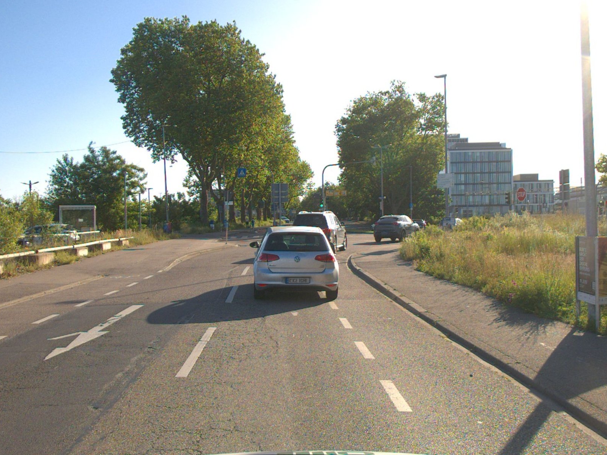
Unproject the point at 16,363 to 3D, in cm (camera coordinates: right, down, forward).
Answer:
(-331, 149, 703)

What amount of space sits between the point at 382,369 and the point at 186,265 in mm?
16894

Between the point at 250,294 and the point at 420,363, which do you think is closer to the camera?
the point at 420,363

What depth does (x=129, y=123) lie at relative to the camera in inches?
2940

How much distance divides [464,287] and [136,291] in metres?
7.69

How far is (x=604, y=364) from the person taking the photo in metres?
6.49

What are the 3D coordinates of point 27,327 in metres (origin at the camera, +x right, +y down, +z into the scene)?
(-4.35, 1.51, 9.59)

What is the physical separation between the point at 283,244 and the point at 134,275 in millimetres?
9338

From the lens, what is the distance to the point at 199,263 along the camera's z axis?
2338cm

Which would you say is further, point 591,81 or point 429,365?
point 591,81

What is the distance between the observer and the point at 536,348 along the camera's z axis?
7.48 m

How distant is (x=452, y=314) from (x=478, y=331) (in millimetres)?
1554

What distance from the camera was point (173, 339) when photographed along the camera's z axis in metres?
8.03

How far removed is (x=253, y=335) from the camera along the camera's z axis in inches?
337

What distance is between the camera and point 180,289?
14.5m

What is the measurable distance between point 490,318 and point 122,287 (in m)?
9.95

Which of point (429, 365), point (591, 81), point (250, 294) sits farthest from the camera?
point (250, 294)

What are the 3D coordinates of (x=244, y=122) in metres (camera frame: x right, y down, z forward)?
(-6.37, -10.81, 65.73)

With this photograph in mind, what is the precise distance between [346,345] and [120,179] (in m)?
40.5

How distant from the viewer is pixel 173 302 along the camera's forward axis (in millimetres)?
12139

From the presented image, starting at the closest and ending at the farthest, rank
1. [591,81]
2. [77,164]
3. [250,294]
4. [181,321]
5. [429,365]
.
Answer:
[429,365]
[591,81]
[181,321]
[250,294]
[77,164]

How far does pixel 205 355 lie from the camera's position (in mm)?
7060

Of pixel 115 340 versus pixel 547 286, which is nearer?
pixel 115 340
